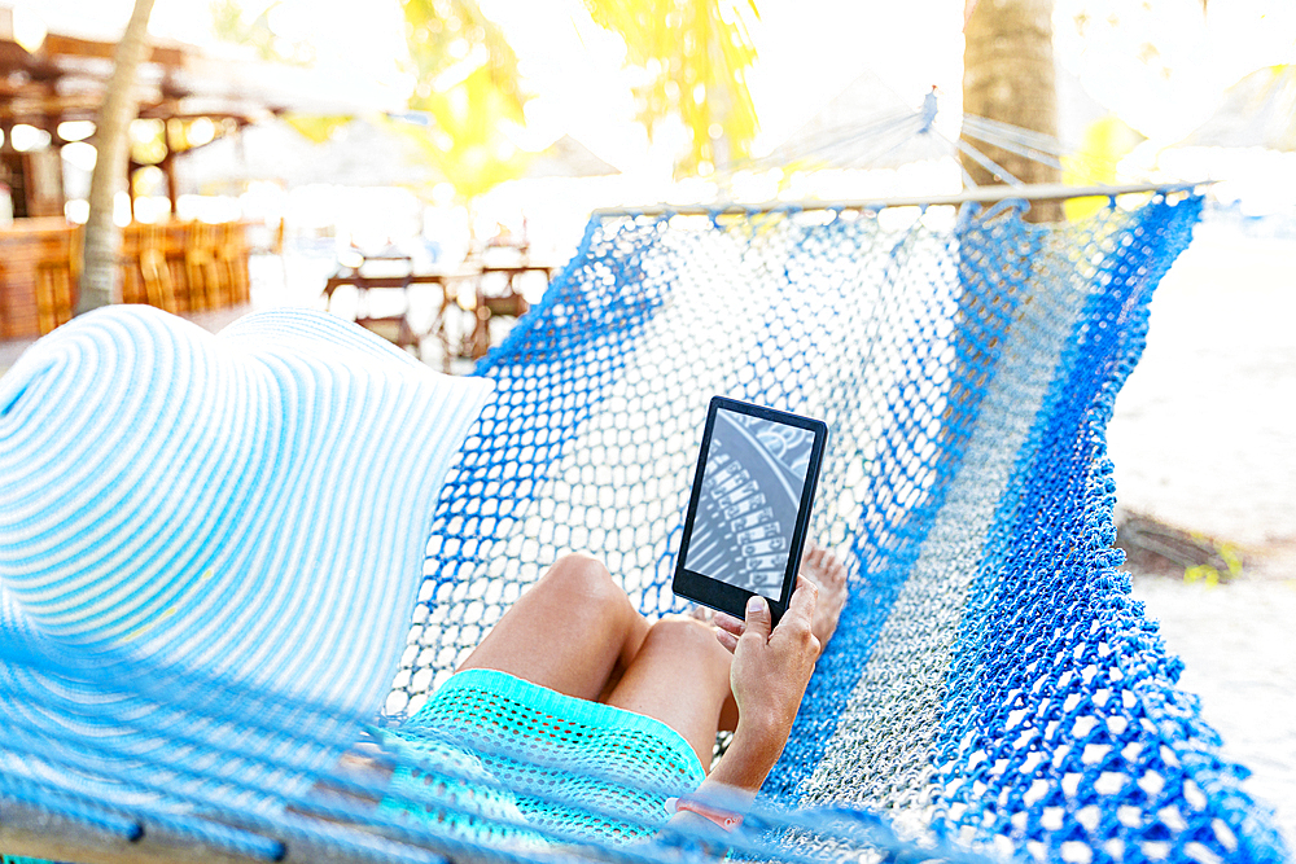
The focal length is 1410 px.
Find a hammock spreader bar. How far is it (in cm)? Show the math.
Location: (915, 201)
Endpoints: (594, 211), (1211, 180)
Span in pixels = √((1211 - 594)² + (211 - 180)²) = 618 px
True span ≈ 100.2 cm
Distance = focal length · true span / span in pixels = 1410 · 100.2 / 618 = 228.6 cm
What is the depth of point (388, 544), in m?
1.565
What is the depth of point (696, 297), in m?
2.517
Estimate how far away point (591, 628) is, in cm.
179.1
